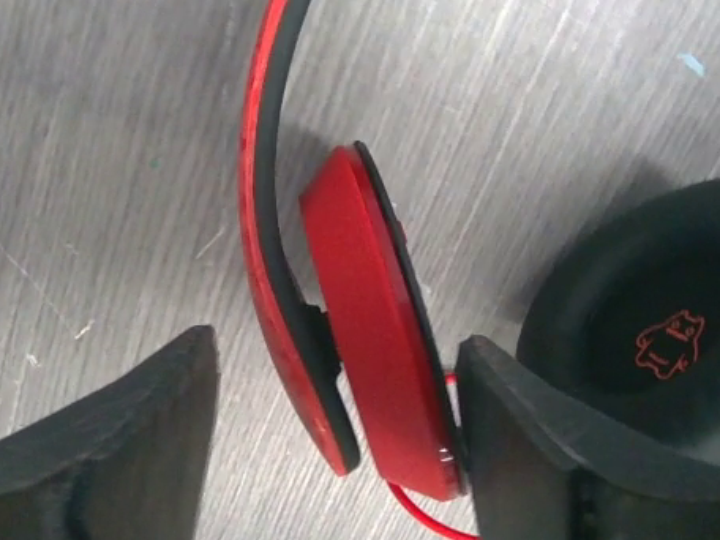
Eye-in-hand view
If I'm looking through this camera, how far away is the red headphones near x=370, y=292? Looks like 14.4 centimeters.
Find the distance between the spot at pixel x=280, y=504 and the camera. Approximately 24.1 centimeters.
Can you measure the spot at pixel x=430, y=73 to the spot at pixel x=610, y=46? Approximately 5.3 centimeters.
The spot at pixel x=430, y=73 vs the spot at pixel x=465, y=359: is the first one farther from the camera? Yes
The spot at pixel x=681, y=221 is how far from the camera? About 18.3 centimeters from the camera.
